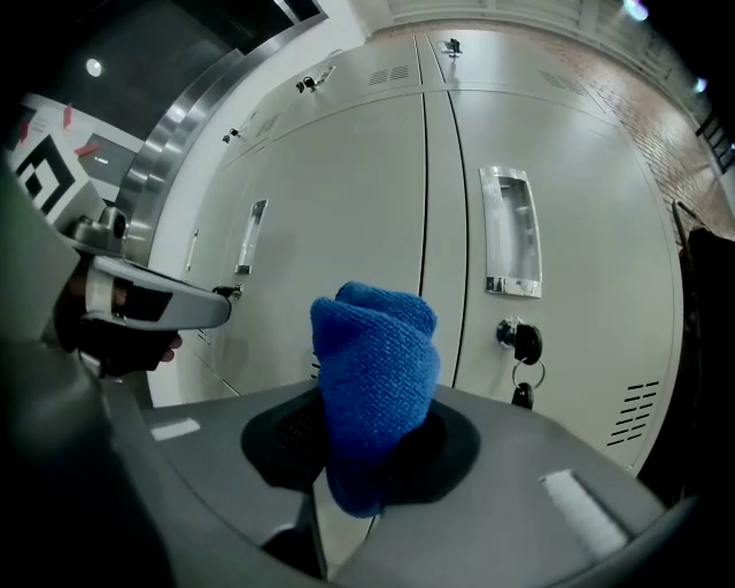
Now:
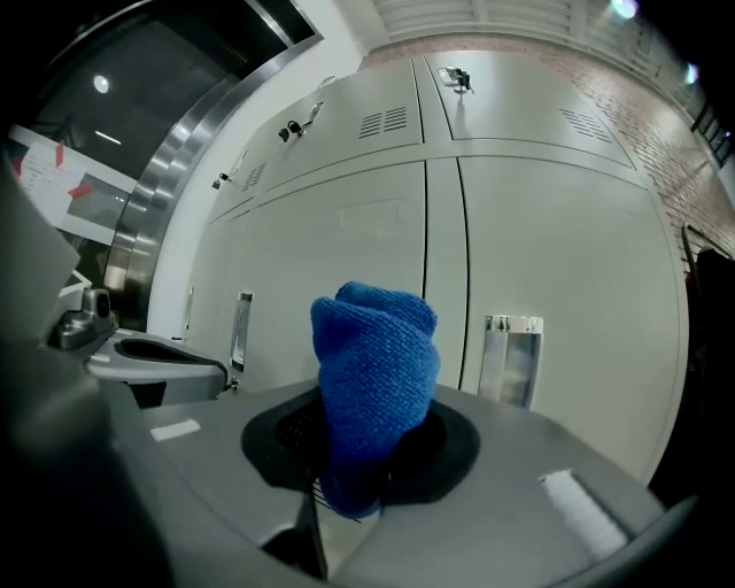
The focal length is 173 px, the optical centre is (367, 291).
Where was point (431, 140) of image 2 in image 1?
[428, 83]
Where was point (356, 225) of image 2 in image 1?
[368, 131]
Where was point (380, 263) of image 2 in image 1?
[389, 148]
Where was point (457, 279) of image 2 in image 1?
[451, 150]
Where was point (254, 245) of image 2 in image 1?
[270, 167]
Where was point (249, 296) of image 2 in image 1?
[263, 204]
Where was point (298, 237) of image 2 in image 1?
[315, 148]
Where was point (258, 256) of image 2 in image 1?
[274, 173]
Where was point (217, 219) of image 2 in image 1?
[227, 167]
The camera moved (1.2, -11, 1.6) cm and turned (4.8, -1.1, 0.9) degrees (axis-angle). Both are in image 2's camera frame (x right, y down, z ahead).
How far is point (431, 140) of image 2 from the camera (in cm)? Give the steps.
Same point in image 1: (428, 83)
Lens distortion: too large to triangulate
Estimated depth ≈ 14.7 cm
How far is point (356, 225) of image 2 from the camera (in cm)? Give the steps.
Same point in image 1: (368, 131)
Lens distortion: too large to triangulate
Estimated depth ≈ 15.9 cm
